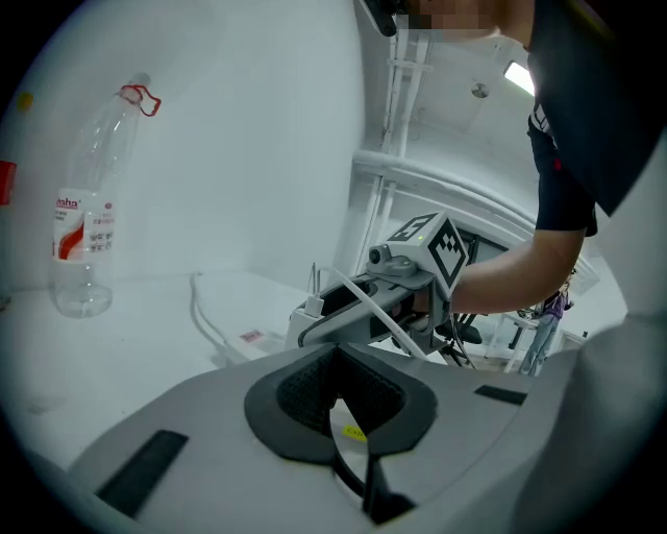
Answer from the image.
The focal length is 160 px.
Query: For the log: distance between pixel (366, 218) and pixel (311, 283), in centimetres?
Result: The vector from pixel (366, 218) to pixel (311, 283) has a length of 103 cm.
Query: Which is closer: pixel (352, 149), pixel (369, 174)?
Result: From the camera's viewpoint, the closer of pixel (352, 149) and pixel (369, 174) is pixel (352, 149).
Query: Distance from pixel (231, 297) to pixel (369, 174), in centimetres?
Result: Measured point to point, pixel (369, 174) and pixel (231, 297) are 199 cm apart.
